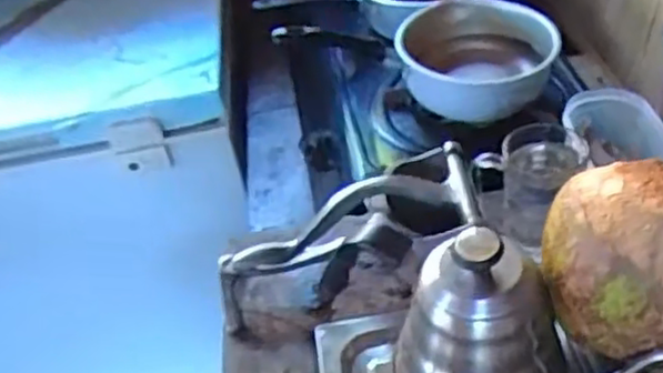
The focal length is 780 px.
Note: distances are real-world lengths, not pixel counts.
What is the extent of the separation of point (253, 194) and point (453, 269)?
508mm

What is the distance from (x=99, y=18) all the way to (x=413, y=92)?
2.023 feet

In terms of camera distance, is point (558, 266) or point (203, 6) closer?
point (558, 266)

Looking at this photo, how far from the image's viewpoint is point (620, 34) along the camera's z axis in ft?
3.473

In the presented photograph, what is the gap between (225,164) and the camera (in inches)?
45.61

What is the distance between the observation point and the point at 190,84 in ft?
3.805

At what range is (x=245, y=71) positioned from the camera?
1283 mm

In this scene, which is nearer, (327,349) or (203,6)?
(327,349)

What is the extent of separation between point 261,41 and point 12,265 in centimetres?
49.1

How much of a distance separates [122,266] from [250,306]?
0.533 meters

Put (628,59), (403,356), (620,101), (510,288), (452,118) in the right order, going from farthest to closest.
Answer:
(628,59) → (452,118) → (620,101) → (403,356) → (510,288)

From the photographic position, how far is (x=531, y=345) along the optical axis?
574mm

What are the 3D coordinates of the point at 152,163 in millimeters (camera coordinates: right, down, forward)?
(-248, -33, 1157)

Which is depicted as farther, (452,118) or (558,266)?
(452,118)

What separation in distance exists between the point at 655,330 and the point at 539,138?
0.244m

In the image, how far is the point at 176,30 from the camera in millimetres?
1250

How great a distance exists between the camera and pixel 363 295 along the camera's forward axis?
2.456 ft

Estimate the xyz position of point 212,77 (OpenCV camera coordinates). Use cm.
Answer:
(-16.9, -16.0, 117.0)

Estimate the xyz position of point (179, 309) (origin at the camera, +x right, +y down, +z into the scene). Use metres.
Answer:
(-0.228, 0.187, 1.260)

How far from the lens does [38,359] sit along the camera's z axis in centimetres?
129.7

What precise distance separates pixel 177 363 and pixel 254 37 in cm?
53.2

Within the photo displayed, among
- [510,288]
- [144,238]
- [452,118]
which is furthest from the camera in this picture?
[144,238]

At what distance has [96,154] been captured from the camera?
1149mm
